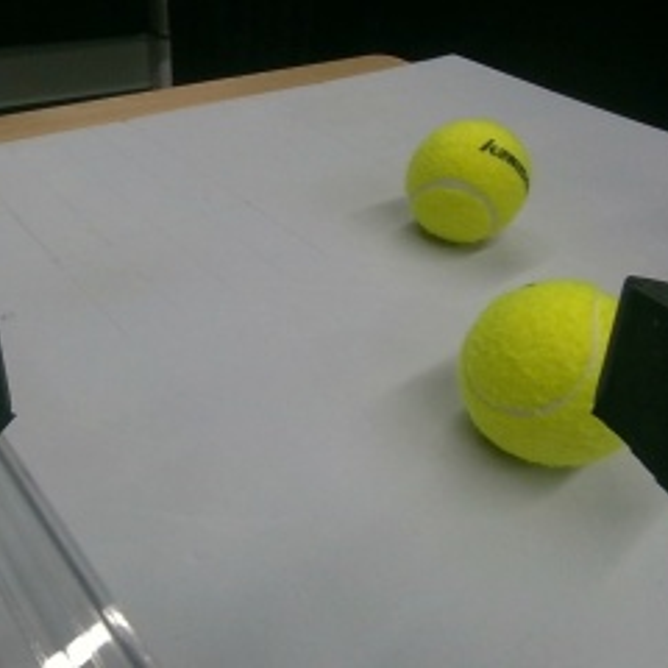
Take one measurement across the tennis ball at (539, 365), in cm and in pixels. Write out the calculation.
Real size ≈ 6.0 cm
Endpoints: (536, 286), (543, 464)
Size in the image = √((543 − 536)² + (464 − 286)²) = 178 px
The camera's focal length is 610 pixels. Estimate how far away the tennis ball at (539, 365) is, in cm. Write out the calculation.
Depth = focal length × real size ÷ size in the image = 610 × 6.0 ÷ 178 = 20.6 cm
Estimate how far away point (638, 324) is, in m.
0.08
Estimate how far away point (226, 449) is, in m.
0.22
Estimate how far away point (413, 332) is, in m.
0.28
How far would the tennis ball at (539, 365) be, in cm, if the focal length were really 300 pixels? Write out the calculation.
Depth = focal length × real size ÷ size in the image = 300 × 6.0 ÷ 178 = 10.1 cm
